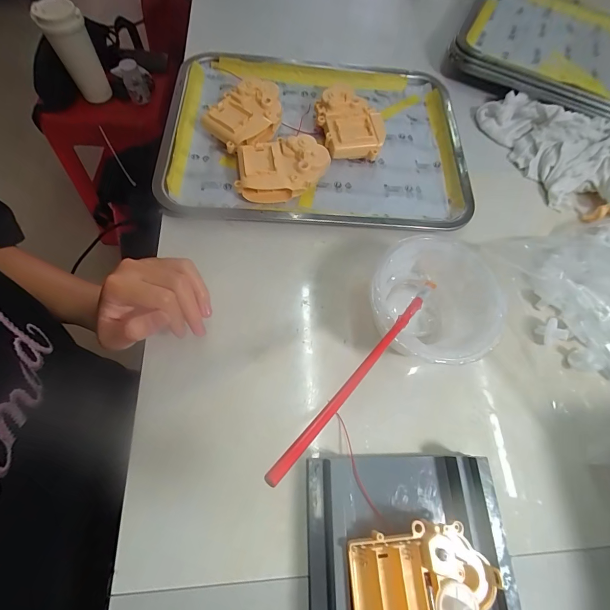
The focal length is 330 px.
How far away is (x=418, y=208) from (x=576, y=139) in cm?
22.4

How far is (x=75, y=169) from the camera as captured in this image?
0.901 m

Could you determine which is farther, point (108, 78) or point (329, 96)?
point (108, 78)

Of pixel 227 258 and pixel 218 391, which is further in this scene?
pixel 227 258

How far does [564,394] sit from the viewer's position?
31.4cm

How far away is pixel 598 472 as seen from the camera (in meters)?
0.283

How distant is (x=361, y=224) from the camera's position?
351 millimetres

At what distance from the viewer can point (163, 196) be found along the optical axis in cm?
34.1

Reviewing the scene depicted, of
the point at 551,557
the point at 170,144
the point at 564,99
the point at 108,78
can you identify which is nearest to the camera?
the point at 551,557

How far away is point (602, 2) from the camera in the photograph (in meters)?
0.659

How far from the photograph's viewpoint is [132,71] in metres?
0.777

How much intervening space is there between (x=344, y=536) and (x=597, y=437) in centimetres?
24.9

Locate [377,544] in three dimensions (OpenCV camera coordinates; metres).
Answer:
(0.049, 0.161, 0.219)

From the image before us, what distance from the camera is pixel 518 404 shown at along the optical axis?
30.4cm

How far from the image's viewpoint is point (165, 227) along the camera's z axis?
0.353 metres

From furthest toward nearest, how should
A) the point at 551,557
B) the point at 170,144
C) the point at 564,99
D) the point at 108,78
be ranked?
the point at 108,78 > the point at 564,99 > the point at 170,144 > the point at 551,557

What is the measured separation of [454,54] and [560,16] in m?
0.257

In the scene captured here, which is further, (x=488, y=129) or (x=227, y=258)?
(x=488, y=129)

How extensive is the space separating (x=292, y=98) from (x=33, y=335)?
1.315 feet

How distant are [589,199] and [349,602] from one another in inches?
20.23

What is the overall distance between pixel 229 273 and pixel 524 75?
46.5 centimetres

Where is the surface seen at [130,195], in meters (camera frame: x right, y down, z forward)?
(-0.355, -0.223, 0.663)

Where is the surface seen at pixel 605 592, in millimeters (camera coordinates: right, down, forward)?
(237, 227, 257)
